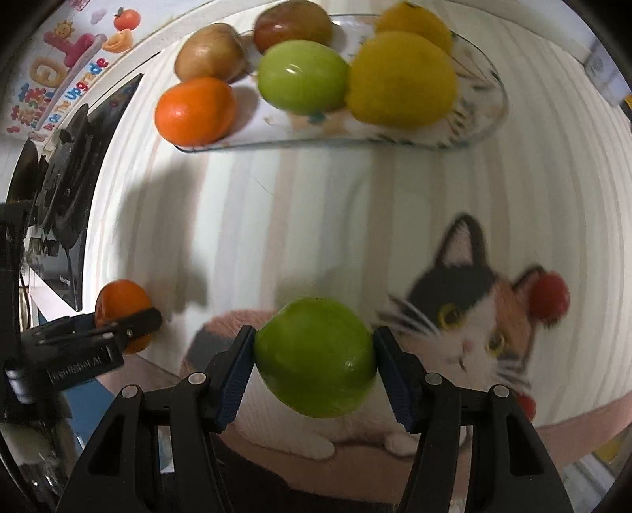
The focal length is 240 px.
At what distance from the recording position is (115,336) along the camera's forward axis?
0.345 feet

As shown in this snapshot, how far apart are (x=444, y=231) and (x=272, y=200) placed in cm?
11.2

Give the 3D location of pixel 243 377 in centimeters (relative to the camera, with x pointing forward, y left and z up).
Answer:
(8.9, 2.9, -4.4)

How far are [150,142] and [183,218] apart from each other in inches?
4.99

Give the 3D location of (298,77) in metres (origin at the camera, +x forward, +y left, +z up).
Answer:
(0.106, 0.009, 0.107)

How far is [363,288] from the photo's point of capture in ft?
0.46

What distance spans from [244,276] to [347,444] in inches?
5.46

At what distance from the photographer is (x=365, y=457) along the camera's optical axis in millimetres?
132

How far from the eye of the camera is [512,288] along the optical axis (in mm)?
117

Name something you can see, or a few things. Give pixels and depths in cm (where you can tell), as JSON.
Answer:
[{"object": "glass fruit plate", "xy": [486, 122]}, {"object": "green apple", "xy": [316, 357], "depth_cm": 8.5}, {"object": "orange", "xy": [118, 311], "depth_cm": 13.9}, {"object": "colourful sticker", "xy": [59, 71]}]

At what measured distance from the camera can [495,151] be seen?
0.398ft

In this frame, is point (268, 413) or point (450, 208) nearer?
point (450, 208)

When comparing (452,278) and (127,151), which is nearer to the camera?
(452,278)

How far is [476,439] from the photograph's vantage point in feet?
0.16

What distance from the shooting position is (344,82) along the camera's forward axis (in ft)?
0.35

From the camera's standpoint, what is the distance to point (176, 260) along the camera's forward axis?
0.578ft

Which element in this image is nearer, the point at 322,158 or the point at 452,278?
the point at 452,278

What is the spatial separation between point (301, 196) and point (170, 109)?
0.11 metres
